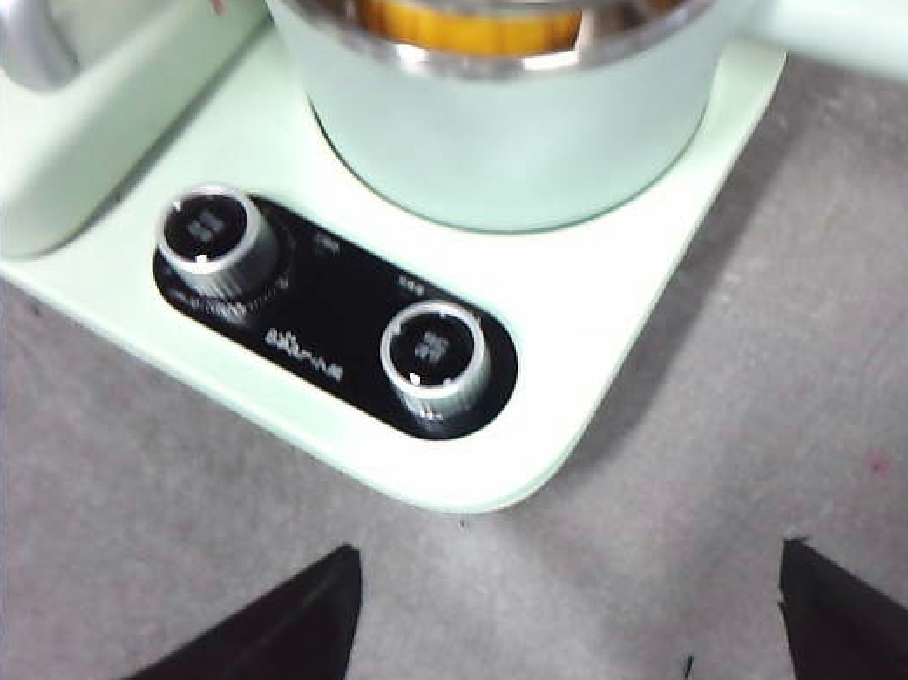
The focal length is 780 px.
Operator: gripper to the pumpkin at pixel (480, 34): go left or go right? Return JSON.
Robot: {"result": "left"}
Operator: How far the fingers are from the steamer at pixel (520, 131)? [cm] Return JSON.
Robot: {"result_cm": 14.5}
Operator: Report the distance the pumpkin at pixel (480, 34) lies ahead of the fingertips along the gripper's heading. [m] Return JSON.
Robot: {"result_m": 0.115}
